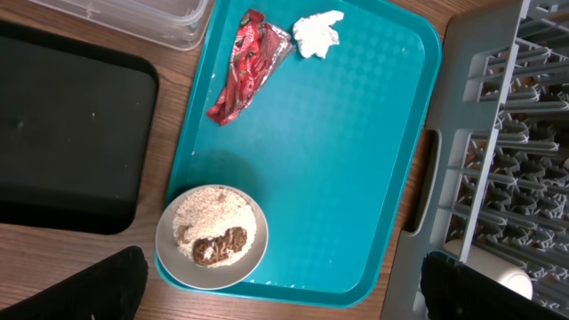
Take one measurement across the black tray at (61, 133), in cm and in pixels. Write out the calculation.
Real size ~ 20.4 cm
Edges: (59, 229), (81, 42)
Apparent size = sqrt((81 - 59)**2 + (229 - 42)**2) = 188 px
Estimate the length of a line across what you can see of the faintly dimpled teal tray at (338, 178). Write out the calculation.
Real size ~ 30.4 cm
Edges: (185, 116), (406, 176)
Apparent size = sqrt((406 - 185)**2 + (176 - 116)**2) = 229 px
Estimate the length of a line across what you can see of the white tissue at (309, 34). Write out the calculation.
Real size ~ 5.3 cm
Edges: (292, 34), (338, 34)
Apparent size = 338 - 292 = 46 px
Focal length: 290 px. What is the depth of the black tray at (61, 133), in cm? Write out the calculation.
Distance from the camera = focal length * real size / apparent size = 290 * 20.4 / 188 = 31.5 cm
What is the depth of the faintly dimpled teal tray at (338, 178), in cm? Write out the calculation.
Distance from the camera = focal length * real size / apparent size = 290 * 30.4 / 229 = 38.5 cm
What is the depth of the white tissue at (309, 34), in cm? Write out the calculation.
Distance from the camera = focal length * real size / apparent size = 290 * 5.3 / 46 = 33.4 cm
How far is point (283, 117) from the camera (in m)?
0.37
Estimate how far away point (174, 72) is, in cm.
33.0
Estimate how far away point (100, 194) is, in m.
0.33
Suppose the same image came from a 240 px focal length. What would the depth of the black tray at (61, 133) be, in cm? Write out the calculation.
Distance from the camera = focal length * real size / apparent size = 240 * 20.4 / 188 = 26.0 cm
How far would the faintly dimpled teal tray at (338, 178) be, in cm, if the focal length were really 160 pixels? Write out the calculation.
Distance from the camera = focal length * real size / apparent size = 160 * 30.4 / 229 = 21.2 cm
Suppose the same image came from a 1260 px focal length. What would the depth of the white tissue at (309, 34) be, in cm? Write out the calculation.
Distance from the camera = focal length * real size / apparent size = 1260 * 5.3 / 46 = 145.2 cm
